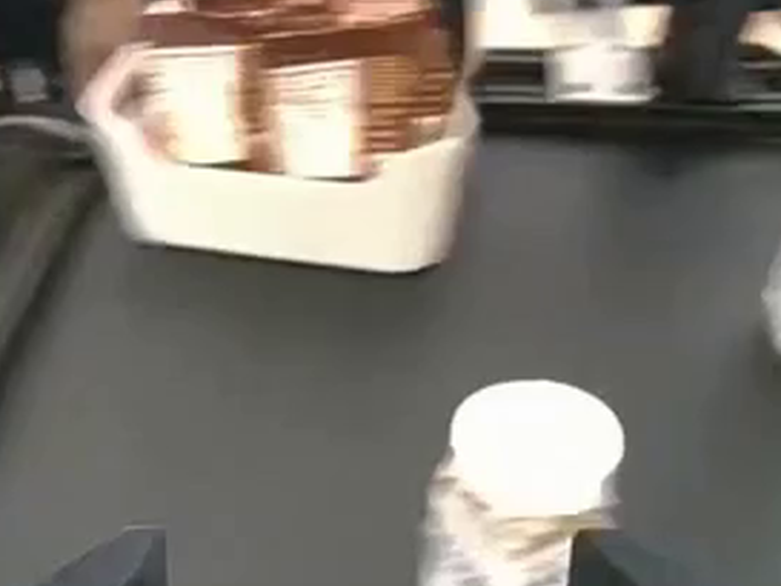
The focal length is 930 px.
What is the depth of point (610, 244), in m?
0.505
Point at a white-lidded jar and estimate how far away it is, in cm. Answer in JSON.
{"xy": [519, 493], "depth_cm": 27.4}
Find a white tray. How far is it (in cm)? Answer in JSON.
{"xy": [373, 227], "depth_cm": 47.7}
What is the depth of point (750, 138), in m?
0.564
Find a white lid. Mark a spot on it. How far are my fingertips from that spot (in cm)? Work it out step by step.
Where the fingertips would meet: at (373, 584), depth ≈ 11.0 cm
White lid: at (539, 435), depth ≈ 28.2 cm
Forward = object depth − fingertip depth = 28.2 − 11.0 = 17.2 cm
Right of the fingertips ≈ 6.6 cm
Down from the fingertips ≈ -1.5 cm
Total distance = √(forward² + right² + down²) = √(17.2² + 6.6² + (-1.5)²) = 18.5 cm
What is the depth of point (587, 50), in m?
0.604
